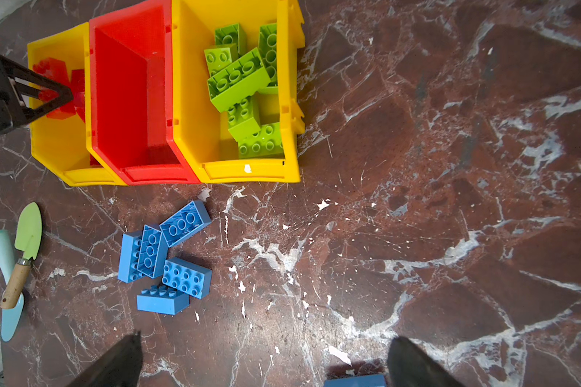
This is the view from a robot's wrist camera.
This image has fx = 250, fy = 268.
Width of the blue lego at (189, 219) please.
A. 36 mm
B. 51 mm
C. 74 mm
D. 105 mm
A. 36 mm
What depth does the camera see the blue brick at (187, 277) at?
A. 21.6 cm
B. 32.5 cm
B. 32.5 cm
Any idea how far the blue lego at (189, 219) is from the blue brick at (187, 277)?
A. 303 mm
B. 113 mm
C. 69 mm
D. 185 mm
C. 69 mm
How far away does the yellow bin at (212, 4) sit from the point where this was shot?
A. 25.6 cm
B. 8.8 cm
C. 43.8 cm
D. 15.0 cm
A. 25.6 cm
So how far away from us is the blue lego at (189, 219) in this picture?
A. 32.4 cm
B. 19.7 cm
A. 32.4 cm
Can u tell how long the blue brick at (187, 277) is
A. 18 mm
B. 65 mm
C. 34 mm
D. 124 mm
B. 65 mm
